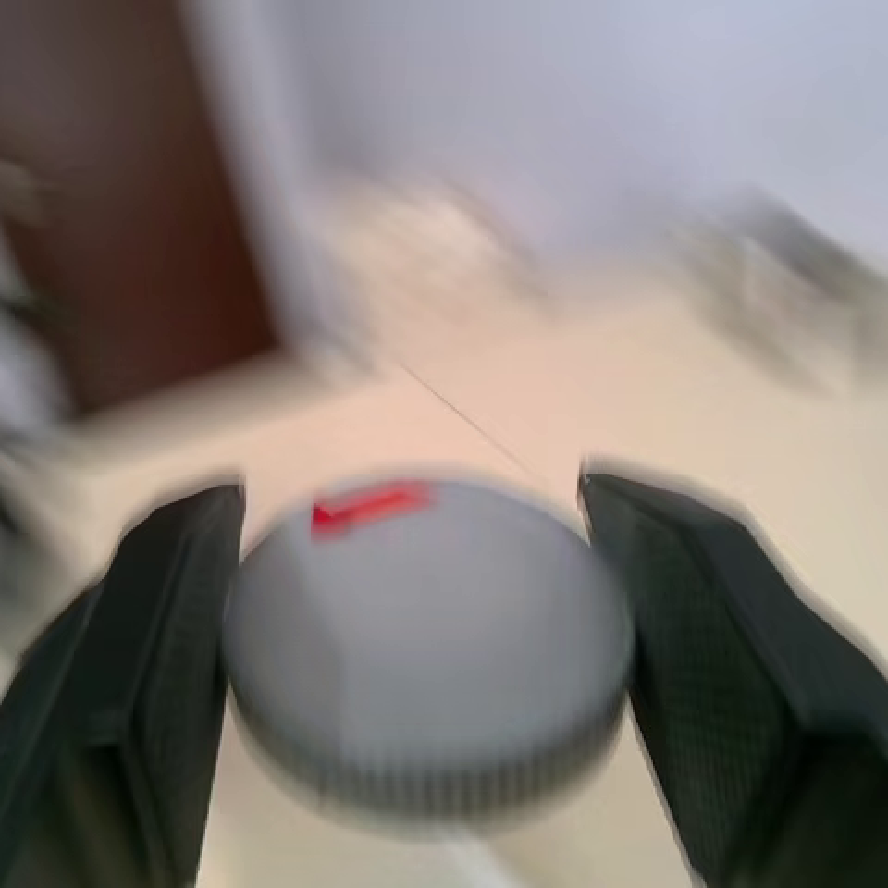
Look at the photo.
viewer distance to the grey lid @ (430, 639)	78 mm.
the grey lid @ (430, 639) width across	44 mm.
